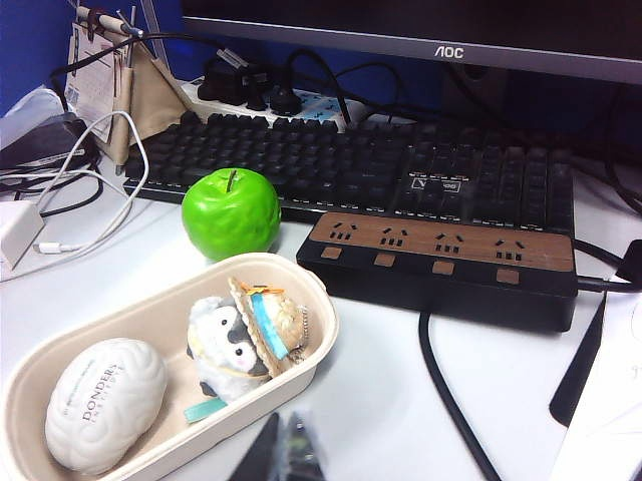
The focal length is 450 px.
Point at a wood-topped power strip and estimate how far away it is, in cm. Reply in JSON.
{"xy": [440, 261], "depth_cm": 33.0}
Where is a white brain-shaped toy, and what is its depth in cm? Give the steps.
Location: (105, 400)
Edges: (65, 369), (140, 435)
Span in the image = √((140 − 65)² + (435 − 369)²) = 100 px
Physical span ≈ 5.6 cm
Distance = focal length × physical span / span in the image = 450 × 5.6 / 100 = 25.2 cm
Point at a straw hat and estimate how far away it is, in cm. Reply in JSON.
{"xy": [275, 326], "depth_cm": 27.0}
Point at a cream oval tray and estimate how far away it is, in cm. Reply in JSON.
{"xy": [312, 347], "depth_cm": 28.1}
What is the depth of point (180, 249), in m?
0.417
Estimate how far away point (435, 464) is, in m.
0.252
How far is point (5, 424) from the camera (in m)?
0.232
